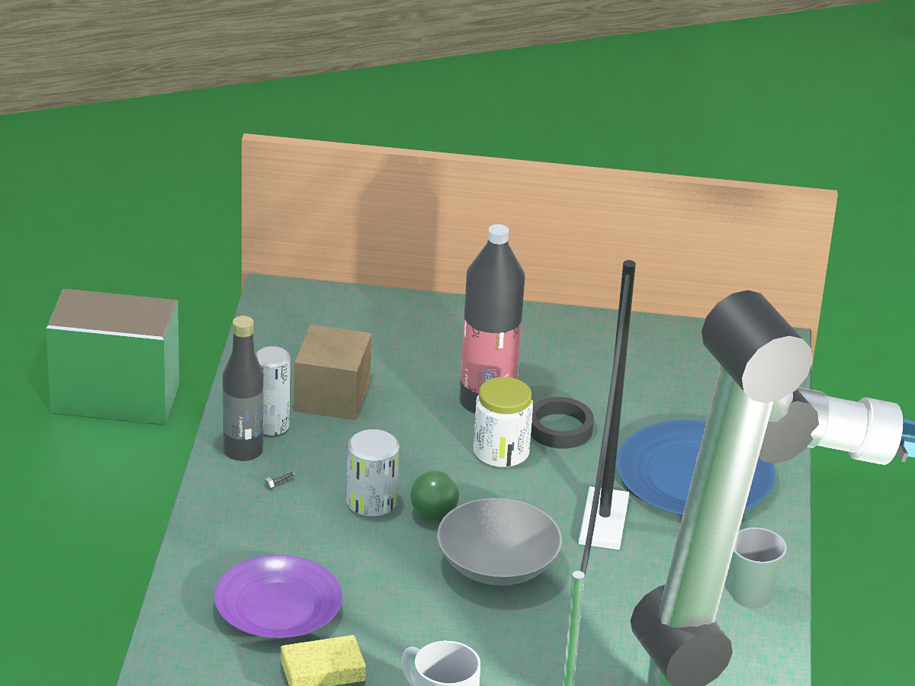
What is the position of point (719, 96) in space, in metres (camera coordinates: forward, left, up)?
(6.234, -0.614, 0.579)

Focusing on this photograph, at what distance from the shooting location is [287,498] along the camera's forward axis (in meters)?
3.888

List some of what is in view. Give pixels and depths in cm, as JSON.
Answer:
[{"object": "bolt", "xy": [277, 480], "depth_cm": 390.3}, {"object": "bowl", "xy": [499, 540], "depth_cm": 382.0}]

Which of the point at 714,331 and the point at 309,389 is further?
the point at 309,389

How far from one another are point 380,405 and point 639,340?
45.8 centimetres

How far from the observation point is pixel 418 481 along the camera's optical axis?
383.5 centimetres

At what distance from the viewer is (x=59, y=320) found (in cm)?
499.4

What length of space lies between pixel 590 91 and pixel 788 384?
3119 mm

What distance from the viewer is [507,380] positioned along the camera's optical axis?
395.9cm

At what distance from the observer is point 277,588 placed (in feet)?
12.180

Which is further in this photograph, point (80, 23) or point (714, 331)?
point (80, 23)

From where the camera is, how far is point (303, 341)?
405.7 centimetres

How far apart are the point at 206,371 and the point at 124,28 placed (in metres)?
1.111

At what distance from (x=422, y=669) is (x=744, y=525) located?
622 millimetres

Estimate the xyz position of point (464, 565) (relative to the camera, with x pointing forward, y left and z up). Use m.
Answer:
(3.771, -0.010, -0.315)

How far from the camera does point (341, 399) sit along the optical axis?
4.034 m

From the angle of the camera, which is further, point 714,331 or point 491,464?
point 491,464

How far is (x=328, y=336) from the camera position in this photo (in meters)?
4.071
